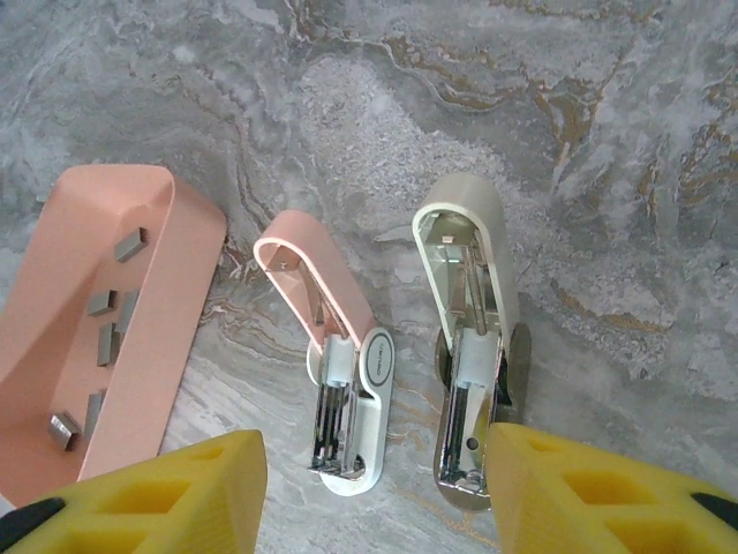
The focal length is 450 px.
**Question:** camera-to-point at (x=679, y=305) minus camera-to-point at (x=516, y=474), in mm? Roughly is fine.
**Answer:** 69

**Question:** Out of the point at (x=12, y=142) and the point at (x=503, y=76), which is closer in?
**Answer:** point at (x=503, y=76)

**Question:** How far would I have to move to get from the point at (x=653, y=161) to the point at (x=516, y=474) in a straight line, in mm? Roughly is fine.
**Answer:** 137

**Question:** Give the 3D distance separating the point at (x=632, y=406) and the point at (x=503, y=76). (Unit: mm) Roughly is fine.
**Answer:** 145

